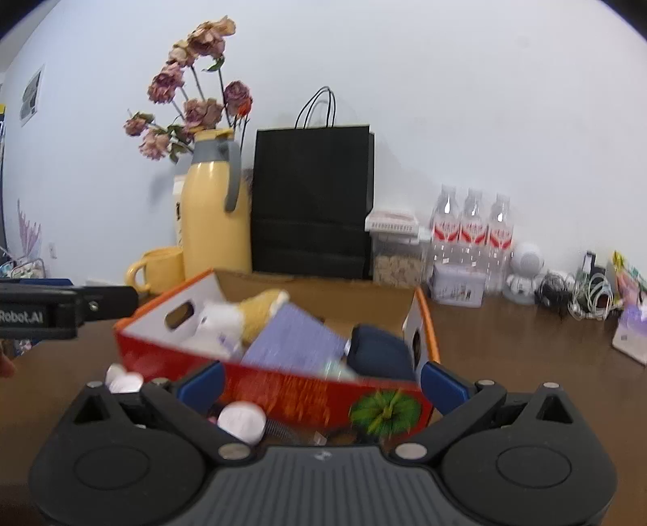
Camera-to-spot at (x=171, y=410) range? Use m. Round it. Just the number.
0.07
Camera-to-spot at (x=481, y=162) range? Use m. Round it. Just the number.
0.56
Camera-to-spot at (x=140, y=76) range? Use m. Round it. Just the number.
0.68
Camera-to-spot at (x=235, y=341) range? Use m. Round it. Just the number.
0.33
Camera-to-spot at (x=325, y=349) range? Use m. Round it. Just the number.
0.36
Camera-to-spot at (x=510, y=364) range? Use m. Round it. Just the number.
0.35
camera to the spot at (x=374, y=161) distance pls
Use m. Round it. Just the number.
0.63
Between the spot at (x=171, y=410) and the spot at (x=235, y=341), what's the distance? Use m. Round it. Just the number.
0.27
